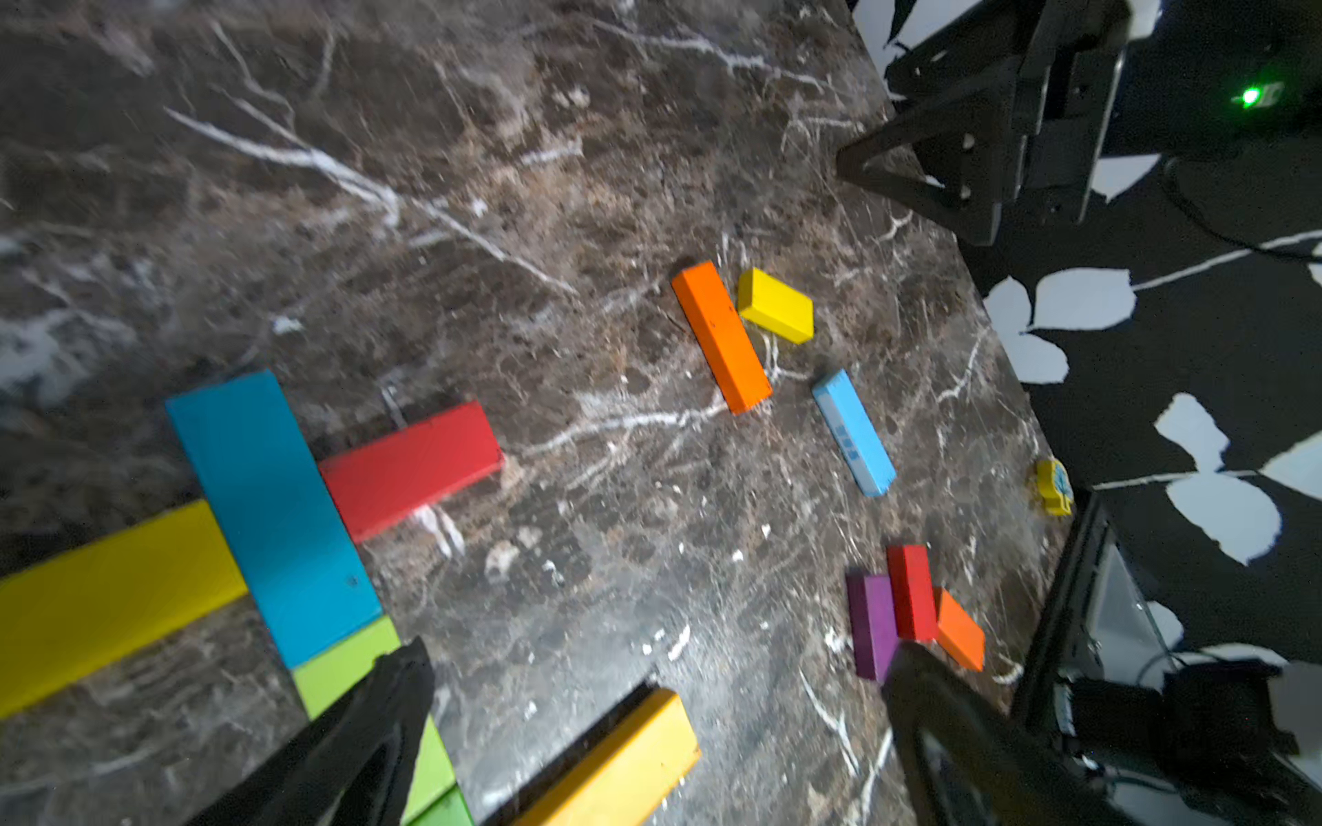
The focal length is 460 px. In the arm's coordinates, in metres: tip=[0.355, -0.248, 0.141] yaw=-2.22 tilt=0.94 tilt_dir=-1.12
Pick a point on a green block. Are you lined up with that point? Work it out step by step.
Green block: pixel (344, 664)
Spot straight below the gripper: (494, 619)
Offset right in the image ~ -0.052 m
Offset up in the image ~ -0.009 m
Image right, in the arm's axes = (cos(yaw), sin(yaw)) = (cos(-2.22), sin(-2.22)) = (-0.605, -0.797)
Image up, in the arm's axes = (-sin(yaw), cos(yaw)) = (0.797, -0.605)
Move = offset right * image right + offset up * image up = -0.052 * (-0.605, -0.797) + (-0.009) * (0.797, -0.605) = (0.024, 0.047) m
Goal = tip + move = (0.355, -0.248) + (0.024, 0.047) = (0.379, -0.201) m
Distance to move = sqrt(0.024**2 + 0.047**2) = 0.053 m
Lined up (within 0.02 m)? 0.053 >= 0.02, so no
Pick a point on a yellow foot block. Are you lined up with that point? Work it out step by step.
Yellow foot block: pixel (631, 761)
Spot straight below the gripper: (494, 619)
Offset right in the image ~ 0.058 m
Offset up in the image ~ -0.054 m
Image right, in the arm's axes = (cos(yaw), sin(yaw)) = (cos(-2.22), sin(-2.22)) = (-0.605, -0.797)
Image up, in the arm's axes = (-sin(yaw), cos(yaw)) = (0.797, -0.605)
Move = offset right * image right + offset up * image up = 0.058 * (-0.605, -0.797) + (-0.054) * (0.797, -0.605) = (-0.078, -0.014) m
Goal = tip + move = (0.355, -0.248) + (-0.078, -0.014) = (0.277, -0.262) m
Distance to move = sqrt((-0.078)**2 + (-0.014)**2) = 0.079 m
Lined up (within 0.02 m)? 0.079 >= 0.02, so no
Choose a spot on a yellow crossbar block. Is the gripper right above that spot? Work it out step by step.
Yellow crossbar block: pixel (109, 601)
Spot straight below the gripper: (494, 619)
Offset right in the image ~ -0.112 m
Offset up in the image ~ 0.010 m
Image right, in the arm's axes = (cos(yaw), sin(yaw)) = (cos(-2.22), sin(-2.22)) = (-0.605, -0.797)
Image up, in the arm's axes = (-sin(yaw), cos(yaw)) = (0.797, -0.605)
Move = offset right * image right + offset up * image up = -0.112 * (-0.605, -0.797) + 0.010 * (0.797, -0.605) = (0.076, 0.083) m
Goal = tip + move = (0.355, -0.248) + (0.076, 0.083) = (0.431, -0.165) m
Distance to move = sqrt(0.076**2 + 0.083**2) = 0.113 m
Lined up (within 0.02 m)? 0.113 >= 0.02, so no
